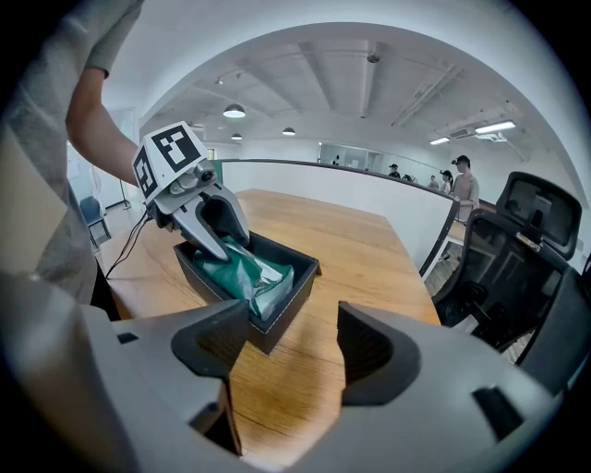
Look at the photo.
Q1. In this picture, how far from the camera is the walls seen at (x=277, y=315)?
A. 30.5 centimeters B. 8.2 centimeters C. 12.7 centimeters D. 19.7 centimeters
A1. C

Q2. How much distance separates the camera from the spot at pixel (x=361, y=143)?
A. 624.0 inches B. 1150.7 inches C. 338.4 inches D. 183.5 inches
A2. D

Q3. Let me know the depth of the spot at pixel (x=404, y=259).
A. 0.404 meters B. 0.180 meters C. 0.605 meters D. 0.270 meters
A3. A

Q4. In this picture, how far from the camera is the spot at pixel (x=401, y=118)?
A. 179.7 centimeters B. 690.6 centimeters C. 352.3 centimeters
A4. C

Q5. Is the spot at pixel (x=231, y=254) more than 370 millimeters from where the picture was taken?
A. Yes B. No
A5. B

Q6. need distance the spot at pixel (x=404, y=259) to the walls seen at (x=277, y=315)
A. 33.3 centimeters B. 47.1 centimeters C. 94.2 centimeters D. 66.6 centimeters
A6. B

